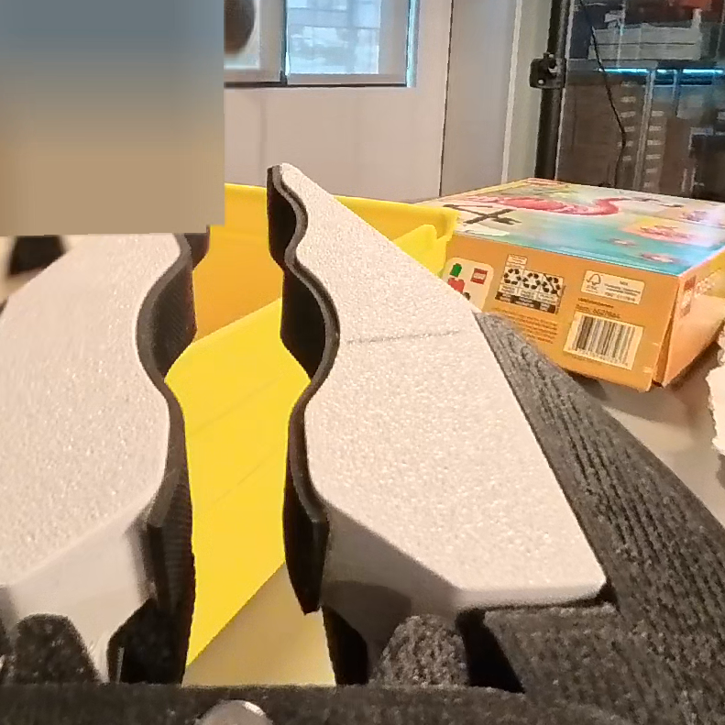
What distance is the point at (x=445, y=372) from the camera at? 3.6 inches
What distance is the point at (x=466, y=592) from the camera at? 2.8 inches
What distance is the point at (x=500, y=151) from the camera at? 137.8 inches
